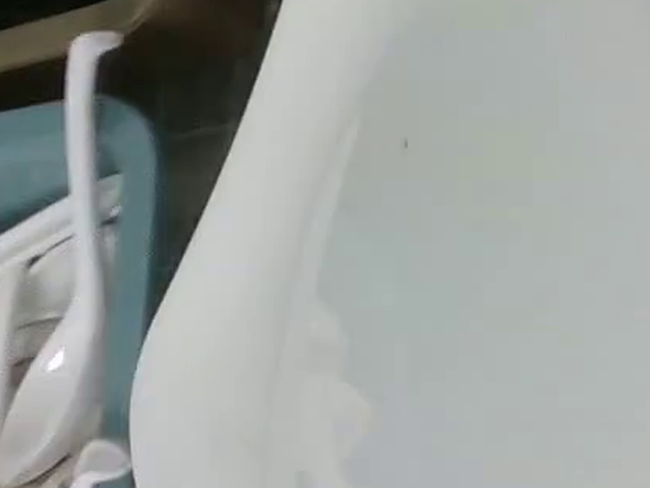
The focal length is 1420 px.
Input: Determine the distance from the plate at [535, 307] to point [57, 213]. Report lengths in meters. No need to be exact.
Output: 0.35m
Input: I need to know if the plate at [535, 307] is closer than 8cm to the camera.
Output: no
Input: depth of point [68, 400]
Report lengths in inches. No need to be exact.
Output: 19in
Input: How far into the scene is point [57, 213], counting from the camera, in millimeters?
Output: 503mm
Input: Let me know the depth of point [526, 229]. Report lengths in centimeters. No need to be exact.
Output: 18cm
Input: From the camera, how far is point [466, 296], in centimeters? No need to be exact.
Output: 19cm
